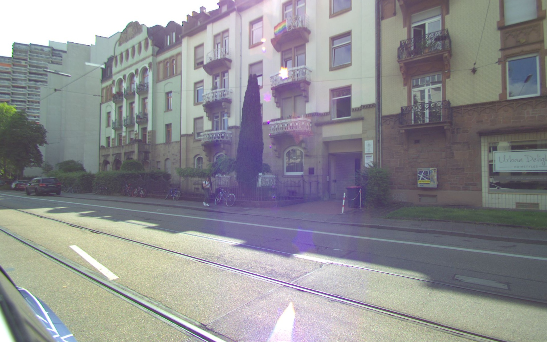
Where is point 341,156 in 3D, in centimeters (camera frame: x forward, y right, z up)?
(2161, 552, 99)

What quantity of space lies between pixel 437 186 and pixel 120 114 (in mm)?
38050

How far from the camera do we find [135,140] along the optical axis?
111 ft

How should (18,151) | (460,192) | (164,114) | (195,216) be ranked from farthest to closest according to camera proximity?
1. (18,151)
2. (164,114)
3. (460,192)
4. (195,216)

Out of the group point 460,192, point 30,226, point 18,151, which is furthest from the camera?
point 18,151

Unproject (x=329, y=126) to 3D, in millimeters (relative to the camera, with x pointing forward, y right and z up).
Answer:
(18765, 3977, 2797)

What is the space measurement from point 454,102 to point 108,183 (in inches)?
1059

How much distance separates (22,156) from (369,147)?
52341 millimetres

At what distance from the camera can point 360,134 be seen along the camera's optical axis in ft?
57.3

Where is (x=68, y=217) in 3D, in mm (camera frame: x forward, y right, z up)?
(11430, -8058, -1839)

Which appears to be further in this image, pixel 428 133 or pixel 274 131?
pixel 274 131

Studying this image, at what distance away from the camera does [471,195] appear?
1414 cm

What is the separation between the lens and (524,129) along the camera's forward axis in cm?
1235

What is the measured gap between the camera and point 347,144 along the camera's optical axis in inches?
744

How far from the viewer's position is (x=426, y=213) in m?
10.8

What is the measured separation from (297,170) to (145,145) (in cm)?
1908

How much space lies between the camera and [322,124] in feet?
62.4

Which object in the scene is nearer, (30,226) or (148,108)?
(30,226)

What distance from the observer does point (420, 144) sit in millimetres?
15667

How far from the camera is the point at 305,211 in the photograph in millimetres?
13609

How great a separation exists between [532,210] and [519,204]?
2.37m

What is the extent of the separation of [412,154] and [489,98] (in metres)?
4.22

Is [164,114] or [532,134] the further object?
[164,114]
